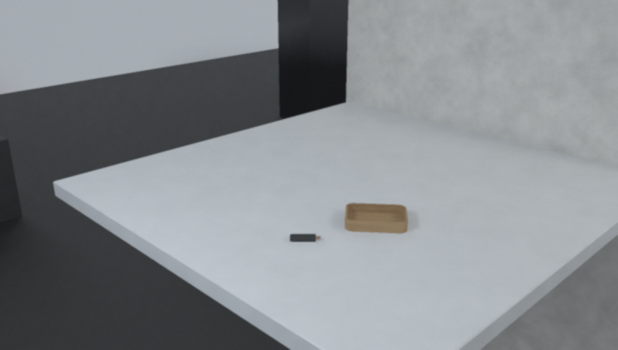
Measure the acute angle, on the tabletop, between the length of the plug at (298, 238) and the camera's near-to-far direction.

about 90 degrees

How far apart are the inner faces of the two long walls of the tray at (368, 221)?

about 6 cm

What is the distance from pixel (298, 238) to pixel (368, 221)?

about 11 cm

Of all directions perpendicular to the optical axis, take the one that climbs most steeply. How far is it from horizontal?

about 68 degrees

